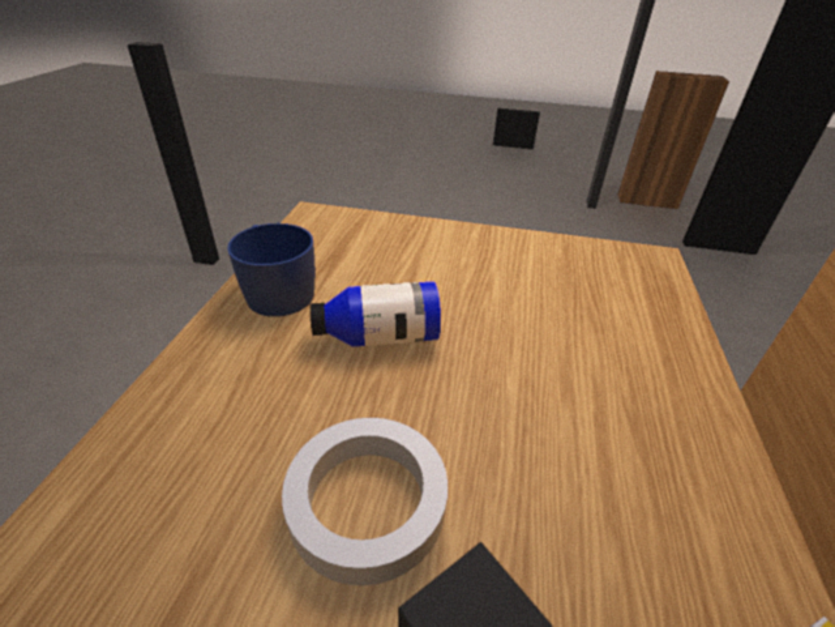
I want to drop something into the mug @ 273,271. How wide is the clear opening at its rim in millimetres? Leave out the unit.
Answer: 77
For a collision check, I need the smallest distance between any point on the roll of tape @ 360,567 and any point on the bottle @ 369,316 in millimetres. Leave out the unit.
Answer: 88
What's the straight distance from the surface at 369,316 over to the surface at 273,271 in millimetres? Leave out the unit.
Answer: 105
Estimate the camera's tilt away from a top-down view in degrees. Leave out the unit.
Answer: 51
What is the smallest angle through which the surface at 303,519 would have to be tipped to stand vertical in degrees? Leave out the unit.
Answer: 90
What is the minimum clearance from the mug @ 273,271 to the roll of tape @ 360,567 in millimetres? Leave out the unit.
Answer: 166
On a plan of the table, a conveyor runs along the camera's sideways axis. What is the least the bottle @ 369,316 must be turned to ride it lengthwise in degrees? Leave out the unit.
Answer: 9
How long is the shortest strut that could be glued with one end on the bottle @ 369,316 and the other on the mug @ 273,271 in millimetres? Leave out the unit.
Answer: 34
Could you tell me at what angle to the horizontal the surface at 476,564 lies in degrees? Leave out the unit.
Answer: 0
